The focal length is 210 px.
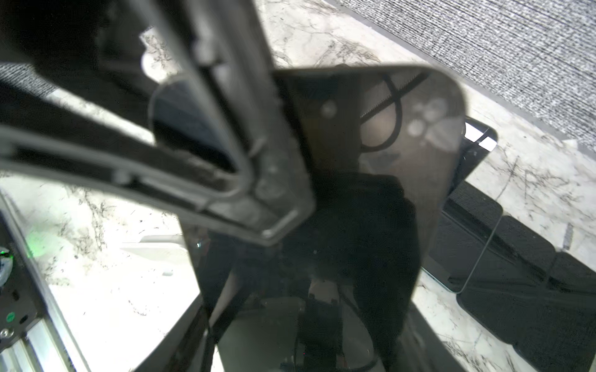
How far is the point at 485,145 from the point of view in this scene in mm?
178

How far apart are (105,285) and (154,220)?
9.8cm

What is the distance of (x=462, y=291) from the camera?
27.1 centimetres

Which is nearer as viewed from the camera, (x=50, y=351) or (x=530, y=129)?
(x=50, y=351)

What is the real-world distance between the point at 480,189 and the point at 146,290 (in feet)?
1.686

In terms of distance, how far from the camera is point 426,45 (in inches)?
17.42

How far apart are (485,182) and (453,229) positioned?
0.103 m

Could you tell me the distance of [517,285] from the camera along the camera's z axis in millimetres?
271

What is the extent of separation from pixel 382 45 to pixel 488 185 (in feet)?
1.028

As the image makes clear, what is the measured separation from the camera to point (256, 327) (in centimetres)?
6.8

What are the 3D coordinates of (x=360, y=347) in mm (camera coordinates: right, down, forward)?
(22, 49, 64)

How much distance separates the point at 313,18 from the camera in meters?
0.469

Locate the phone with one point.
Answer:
[371, 154]

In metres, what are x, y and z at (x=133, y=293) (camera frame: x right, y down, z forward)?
(-0.213, 0.149, 0.286)

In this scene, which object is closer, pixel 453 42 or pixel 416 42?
pixel 453 42

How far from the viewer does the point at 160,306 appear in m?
0.278

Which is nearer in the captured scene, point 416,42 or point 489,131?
point 489,131

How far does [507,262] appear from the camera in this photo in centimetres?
28.0
